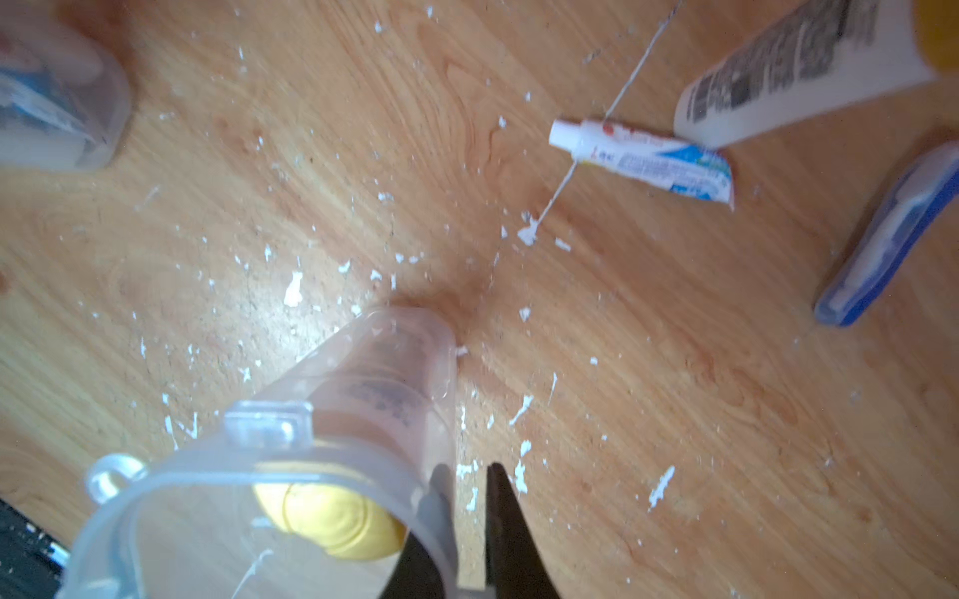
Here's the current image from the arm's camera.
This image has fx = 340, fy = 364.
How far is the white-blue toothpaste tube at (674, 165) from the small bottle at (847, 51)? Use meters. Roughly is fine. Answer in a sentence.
The small bottle at (847, 51) lies at a distance from the white-blue toothpaste tube at (674, 165) of about 0.07 meters.
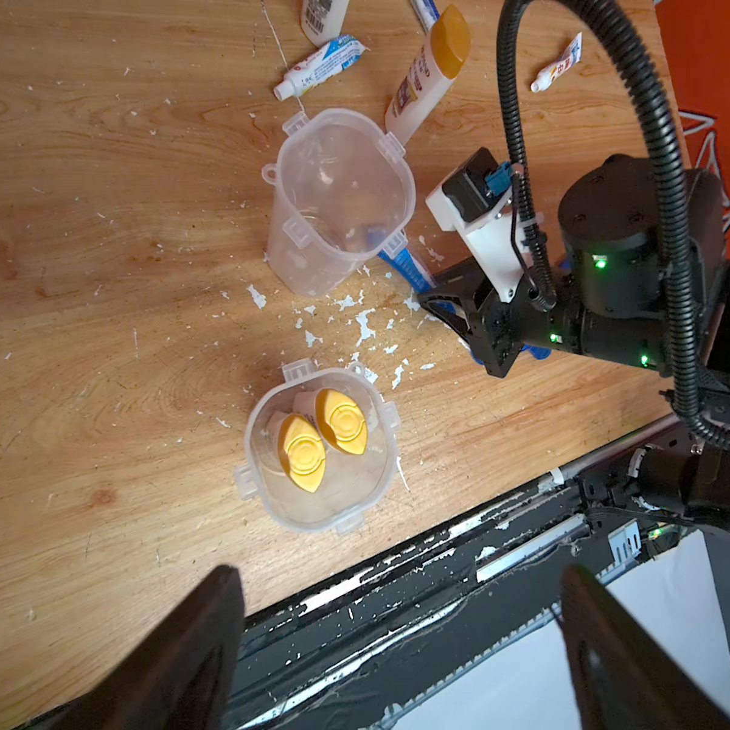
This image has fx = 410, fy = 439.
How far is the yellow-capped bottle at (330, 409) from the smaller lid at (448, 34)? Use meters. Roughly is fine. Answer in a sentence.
The smaller lid at (448, 34) lies at a distance from the yellow-capped bottle at (330, 409) of about 0.27 meters.
